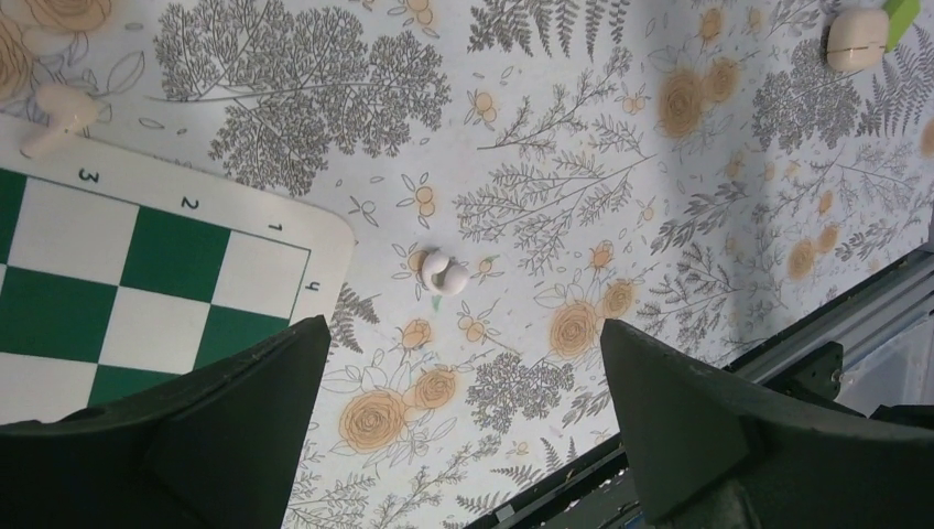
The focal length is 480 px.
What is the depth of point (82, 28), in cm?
18.2
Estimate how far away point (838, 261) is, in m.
0.464
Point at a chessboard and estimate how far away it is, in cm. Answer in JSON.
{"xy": [166, 263], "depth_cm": 21.3}
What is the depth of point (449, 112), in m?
0.255
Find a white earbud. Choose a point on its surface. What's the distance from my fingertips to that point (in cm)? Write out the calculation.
Where the fingertips would meet: at (462, 329), depth ~ 14.9 cm
White earbud: at (438, 263), depth ~ 26.5 cm
Forward = object depth - fingertip depth = 26.5 - 14.9 = 11.6 cm
Right of the fingertips ~ -1.5 cm
Down from the fingertips ~ -2.2 cm
Total distance = sqrt(forward**2 + right**2 + down**2) = sqrt(11.6**2 + (-1.5)**2 + (-2.2)**2) = 11.9 cm
